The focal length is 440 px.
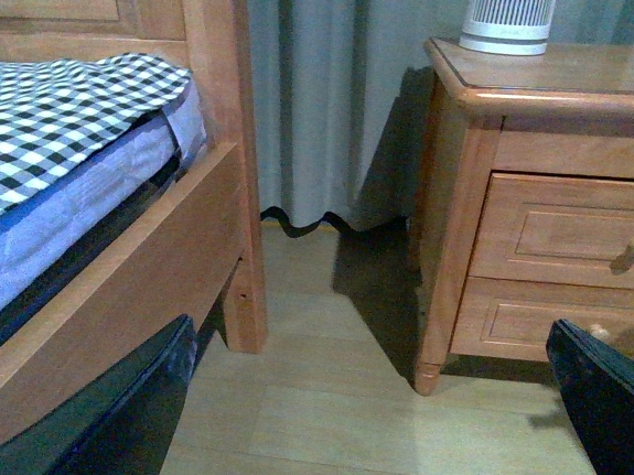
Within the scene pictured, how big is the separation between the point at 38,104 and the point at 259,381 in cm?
51.1

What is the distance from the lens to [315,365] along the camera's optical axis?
747mm

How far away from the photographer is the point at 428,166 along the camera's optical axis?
0.791 meters

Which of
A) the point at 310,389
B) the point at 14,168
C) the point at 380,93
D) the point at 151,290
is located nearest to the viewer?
the point at 14,168

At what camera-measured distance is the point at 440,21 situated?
82.6 centimetres

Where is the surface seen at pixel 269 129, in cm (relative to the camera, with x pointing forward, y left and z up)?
(98.3, 10.5, 24.0)

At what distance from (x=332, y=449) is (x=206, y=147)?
0.444 meters

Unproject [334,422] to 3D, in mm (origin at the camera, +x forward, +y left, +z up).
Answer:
(650, -26, -276)

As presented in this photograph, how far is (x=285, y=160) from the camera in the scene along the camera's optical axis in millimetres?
1017

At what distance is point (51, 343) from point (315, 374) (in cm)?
52.9

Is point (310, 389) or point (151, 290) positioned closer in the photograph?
point (151, 290)

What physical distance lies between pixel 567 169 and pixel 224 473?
566mm

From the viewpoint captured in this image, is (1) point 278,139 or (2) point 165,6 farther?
(1) point 278,139

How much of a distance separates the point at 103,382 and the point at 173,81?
0.446 m

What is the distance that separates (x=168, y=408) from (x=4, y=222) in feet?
0.782

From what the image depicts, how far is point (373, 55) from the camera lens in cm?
84.3

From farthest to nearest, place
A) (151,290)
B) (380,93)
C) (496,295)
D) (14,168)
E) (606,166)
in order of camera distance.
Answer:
(380,93) → (496,295) → (606,166) → (151,290) → (14,168)

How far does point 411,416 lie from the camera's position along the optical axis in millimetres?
658

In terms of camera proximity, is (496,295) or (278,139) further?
(278,139)

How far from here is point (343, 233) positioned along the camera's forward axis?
1.130 m

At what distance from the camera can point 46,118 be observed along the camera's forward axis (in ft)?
1.111

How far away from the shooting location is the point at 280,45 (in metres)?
0.882

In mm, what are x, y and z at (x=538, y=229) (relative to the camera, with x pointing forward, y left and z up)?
(507, -260, 9)
